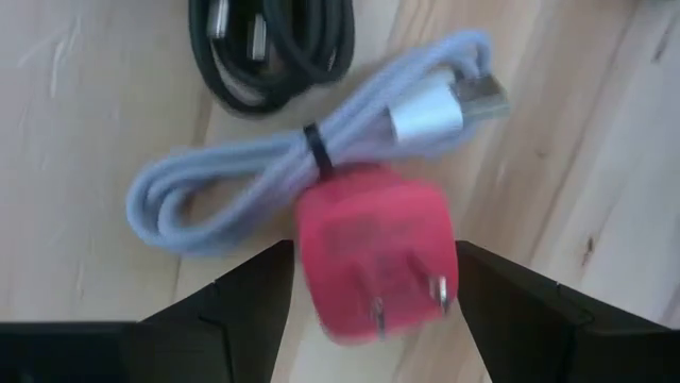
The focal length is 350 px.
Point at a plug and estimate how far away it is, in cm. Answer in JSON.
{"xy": [374, 250], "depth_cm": 7.3}
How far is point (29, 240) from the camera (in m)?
0.096
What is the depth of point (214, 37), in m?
0.075
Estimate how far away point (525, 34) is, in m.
0.108
